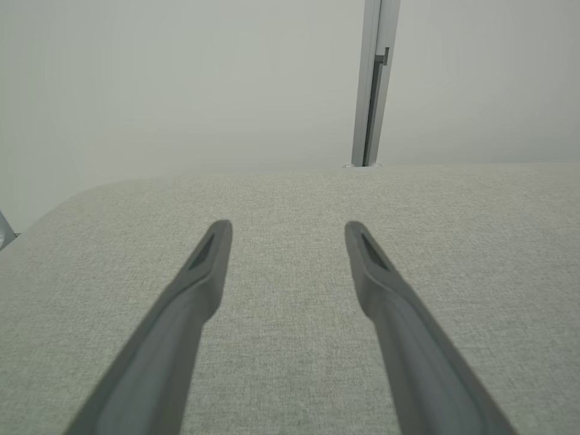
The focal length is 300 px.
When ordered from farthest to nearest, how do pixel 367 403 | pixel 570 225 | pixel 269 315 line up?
pixel 570 225 > pixel 269 315 > pixel 367 403

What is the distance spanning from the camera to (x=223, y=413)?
171 mm

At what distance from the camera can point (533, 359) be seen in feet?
0.598

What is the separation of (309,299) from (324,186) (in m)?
0.191

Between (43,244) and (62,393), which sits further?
(43,244)

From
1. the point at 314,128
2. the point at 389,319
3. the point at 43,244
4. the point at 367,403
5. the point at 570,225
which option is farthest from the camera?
the point at 314,128

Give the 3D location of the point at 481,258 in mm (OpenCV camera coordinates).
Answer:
(166, 36, 252)

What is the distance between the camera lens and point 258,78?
623mm

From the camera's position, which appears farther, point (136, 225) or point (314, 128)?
point (314, 128)

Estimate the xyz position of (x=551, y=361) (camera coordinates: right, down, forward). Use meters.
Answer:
(0.167, 0.092, 0.180)

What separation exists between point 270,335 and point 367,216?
16.4 cm

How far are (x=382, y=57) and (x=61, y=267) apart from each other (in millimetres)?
654

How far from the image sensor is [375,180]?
0.397 metres

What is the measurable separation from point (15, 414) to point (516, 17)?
0.894 metres

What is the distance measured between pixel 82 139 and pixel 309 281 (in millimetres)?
730

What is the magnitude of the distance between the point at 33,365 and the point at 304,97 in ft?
2.013

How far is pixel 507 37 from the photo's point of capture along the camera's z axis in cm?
56.9

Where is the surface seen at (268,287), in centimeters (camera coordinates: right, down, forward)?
(-1.7, 5.6, 24.2)

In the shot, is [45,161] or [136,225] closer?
[136,225]

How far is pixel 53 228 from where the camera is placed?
13.97 inches

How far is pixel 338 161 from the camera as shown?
72.9 cm

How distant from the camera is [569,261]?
244mm

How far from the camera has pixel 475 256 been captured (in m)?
0.255
